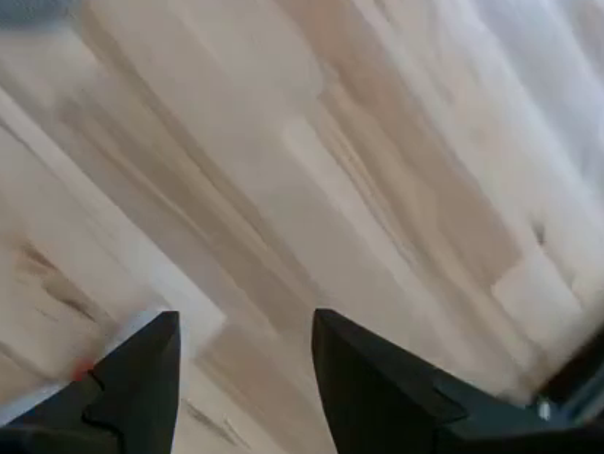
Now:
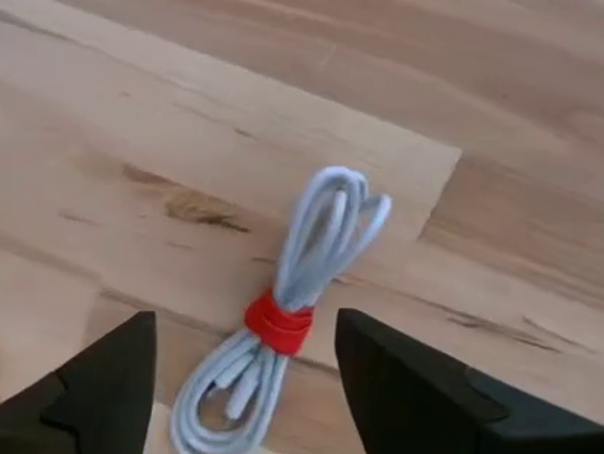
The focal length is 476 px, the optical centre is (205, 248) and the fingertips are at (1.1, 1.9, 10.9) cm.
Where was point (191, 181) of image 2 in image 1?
[70, 274]
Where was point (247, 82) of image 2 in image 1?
[130, 230]
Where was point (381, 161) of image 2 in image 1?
[186, 306]
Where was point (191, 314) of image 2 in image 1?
[32, 360]
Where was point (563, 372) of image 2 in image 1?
out of view
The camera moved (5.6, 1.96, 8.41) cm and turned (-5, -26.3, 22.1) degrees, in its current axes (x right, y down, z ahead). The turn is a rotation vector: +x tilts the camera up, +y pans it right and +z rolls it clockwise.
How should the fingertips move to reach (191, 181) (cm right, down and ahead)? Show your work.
In image 1: (70, 274)
Lens distortion: small
Corrected for the turn = (70, 274) rotated by (5, 26.3, -22.1) degrees = (299, 239)
Parallax in x = 299 - 191 = 108 px
Pixels from centre = 299 - 205 = 94 px
Depth = (focal length · move right - pixels from centre · move ahead) / parallax = (476 · 5.6 - 94 · 8.41) / 108 = (2665.6 - 790.54) / 108 = 1875.06 / 108 = 17.4 cm
Right of the camera = (x - centre x) · depth / focal length = (191 - 205) · 17.4 / 476 = -0.5 cm
Down from the camera = (y - centre y) · depth / focal length = (181 - 248) · 17.4 / 476 = -2.4 cm
Offset = (right, down, depth) - fingertips = (-0.5, -2.4, 17.4) - (1.1, 1.9, 10.9) = (-1.6, -4.3, 6.5) cm
Would the fingertips close on that exact spot? no
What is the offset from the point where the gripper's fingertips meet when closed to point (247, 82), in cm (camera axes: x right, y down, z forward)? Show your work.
In image 1: (130, 230)
Lens distortion: small
Corrected for the turn = (130, 230) rotated by (5, 26.3, -22.1) degrees = (338, 175)
Parallax in y = 175 - 82 = 93 px
Pixels from centre = 175 - 248 = -73 px
Depth = (focal length · move down - pixels from centre · move ahead) / parallax = (476 · 1.96 - (-73) · 8.41) / 93 = (932.96 - (-613.93)) / 93 = 1546.89 / 93 = 16.6 cm
Right of the camera = (x - centre x) · depth / focal length = (247 - 205) · 16.6 / 476 = 1.5 cm
Down from the camera = (y - centre y) · depth / focal length = (82 - 248) · 16.6 / 476 = -5.8 cm
Offset = (right, down, depth) - fingertips = (1.5, -5.8, 16.6) - (1.1, 1.9, 10.9) = (0.4, -7.7, 5.7) cm
Would the fingertips close on that exact spot? no
